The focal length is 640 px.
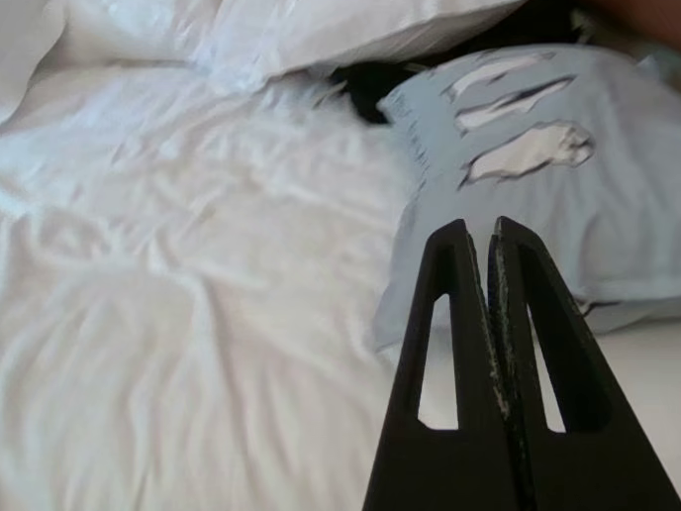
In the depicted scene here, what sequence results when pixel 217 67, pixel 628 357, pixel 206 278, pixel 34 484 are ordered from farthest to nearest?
1. pixel 217 67
2. pixel 206 278
3. pixel 628 357
4. pixel 34 484

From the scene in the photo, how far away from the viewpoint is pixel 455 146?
1.930ft

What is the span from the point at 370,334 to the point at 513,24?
2.319 feet

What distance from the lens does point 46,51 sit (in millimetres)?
1170

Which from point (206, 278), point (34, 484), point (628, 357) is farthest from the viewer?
point (206, 278)

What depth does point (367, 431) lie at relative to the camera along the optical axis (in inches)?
18.04

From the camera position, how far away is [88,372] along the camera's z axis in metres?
0.53

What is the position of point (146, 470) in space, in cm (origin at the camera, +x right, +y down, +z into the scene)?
(-12.6, 14.3, 44.5)

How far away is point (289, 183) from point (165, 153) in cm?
19.8

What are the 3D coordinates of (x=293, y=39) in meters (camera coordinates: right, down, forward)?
(-0.063, -0.307, 0.933)

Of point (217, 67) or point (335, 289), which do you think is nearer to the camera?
point (335, 289)

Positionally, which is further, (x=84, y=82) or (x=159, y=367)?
(x=84, y=82)

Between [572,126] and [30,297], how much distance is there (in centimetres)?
49.9

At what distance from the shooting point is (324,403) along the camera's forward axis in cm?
47.8

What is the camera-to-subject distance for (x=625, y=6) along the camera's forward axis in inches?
36.13

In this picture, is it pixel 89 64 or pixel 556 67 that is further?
pixel 89 64

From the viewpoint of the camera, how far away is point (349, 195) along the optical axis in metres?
0.77

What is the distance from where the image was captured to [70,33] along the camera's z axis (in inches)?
48.09

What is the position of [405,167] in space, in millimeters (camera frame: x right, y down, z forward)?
(86, -113, 826)

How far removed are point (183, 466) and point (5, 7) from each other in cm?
99.7

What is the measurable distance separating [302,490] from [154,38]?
985 mm

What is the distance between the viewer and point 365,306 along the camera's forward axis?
0.57 metres

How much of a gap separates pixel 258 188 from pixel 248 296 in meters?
0.23
